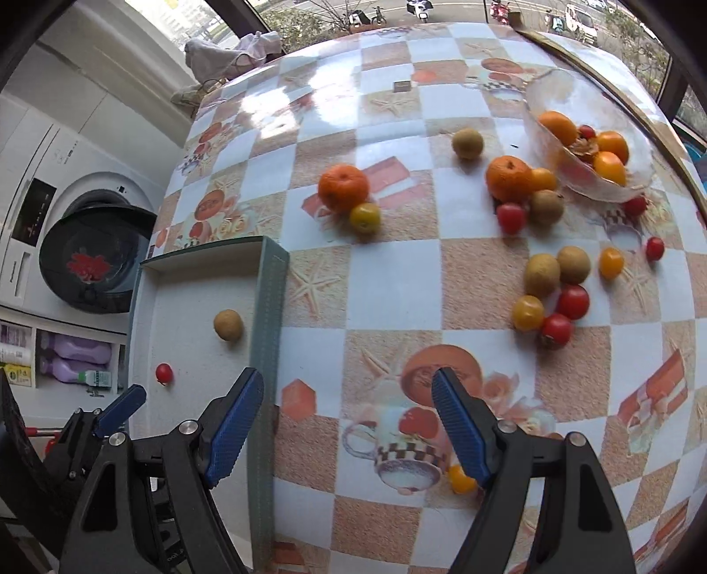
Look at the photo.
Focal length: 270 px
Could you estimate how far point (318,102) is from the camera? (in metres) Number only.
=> 0.256
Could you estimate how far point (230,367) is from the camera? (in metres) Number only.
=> 0.214
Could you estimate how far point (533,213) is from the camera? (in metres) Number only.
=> 0.146
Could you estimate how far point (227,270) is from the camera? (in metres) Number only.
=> 0.238
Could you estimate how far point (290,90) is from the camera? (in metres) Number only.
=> 0.284
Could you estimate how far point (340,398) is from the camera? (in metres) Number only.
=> 0.181
